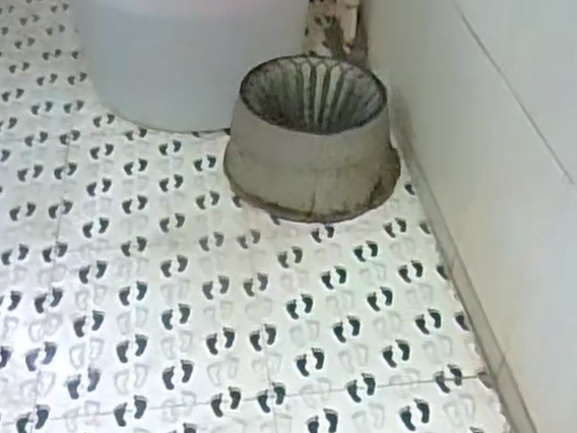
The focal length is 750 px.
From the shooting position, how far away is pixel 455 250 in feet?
3.71

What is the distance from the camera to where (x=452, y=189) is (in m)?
1.13

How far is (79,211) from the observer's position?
123.3 cm

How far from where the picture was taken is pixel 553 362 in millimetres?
846

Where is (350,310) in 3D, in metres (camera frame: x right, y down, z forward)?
(0.092, 0.138, 1.095)

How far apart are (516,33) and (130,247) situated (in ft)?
2.15

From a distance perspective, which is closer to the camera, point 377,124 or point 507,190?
point 507,190

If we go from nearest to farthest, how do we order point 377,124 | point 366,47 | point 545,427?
point 545,427 < point 377,124 < point 366,47

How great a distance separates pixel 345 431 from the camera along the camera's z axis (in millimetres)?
954

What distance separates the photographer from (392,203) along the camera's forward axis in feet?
4.17

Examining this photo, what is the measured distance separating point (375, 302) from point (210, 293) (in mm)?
245

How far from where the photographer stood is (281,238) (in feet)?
3.93

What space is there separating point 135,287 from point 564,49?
0.68m

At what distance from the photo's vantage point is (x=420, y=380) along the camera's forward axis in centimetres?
100.9

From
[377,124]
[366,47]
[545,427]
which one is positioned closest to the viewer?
[545,427]

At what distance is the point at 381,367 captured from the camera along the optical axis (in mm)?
1024

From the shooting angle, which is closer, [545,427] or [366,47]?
[545,427]

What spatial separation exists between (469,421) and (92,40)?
0.92 m

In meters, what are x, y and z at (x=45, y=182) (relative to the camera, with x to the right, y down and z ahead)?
(-0.414, -0.058, 1.280)

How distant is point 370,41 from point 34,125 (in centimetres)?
67.6

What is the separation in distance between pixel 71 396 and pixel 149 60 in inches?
25.64

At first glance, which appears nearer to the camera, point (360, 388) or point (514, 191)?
point (514, 191)

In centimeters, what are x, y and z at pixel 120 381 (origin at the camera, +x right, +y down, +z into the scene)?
(-22.4, 22.0, 99.8)
